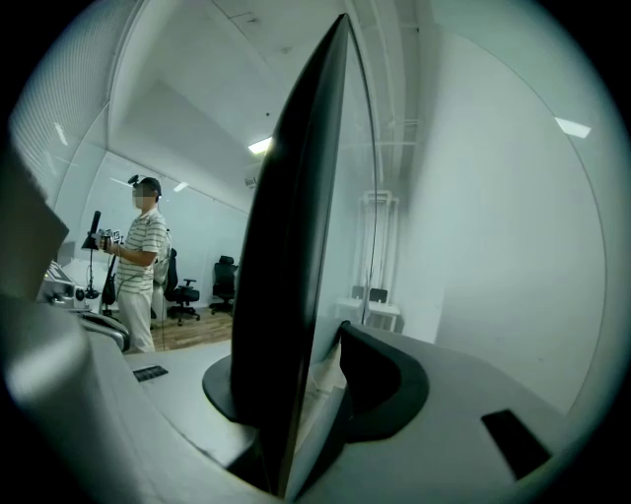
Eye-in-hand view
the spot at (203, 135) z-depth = 7 ft
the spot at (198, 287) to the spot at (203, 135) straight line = 11 ft
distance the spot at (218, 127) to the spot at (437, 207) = 14 ft
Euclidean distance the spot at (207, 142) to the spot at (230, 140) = 2 ft
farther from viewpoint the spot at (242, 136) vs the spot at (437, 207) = the spot at (242, 136)
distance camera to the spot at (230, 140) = 9 ft
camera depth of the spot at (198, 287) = 8 ft
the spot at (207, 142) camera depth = 8 ft
